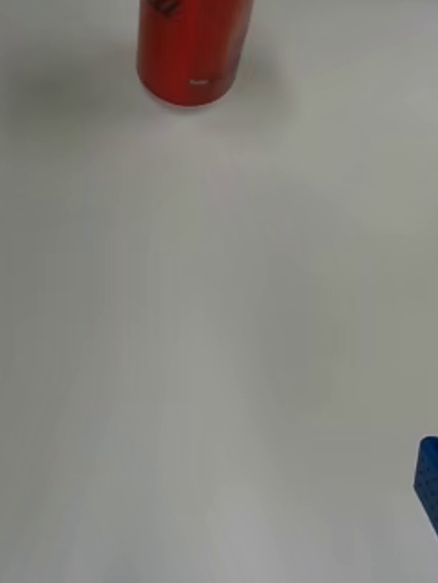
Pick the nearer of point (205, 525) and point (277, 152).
point (205, 525)

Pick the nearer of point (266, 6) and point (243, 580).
point (243, 580)

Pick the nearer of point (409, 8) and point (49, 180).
point (49, 180)

